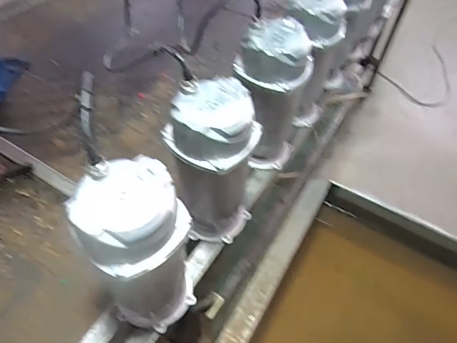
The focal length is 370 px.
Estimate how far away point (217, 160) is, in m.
0.580
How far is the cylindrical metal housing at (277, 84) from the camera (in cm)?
76.1
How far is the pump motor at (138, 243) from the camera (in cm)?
53.7
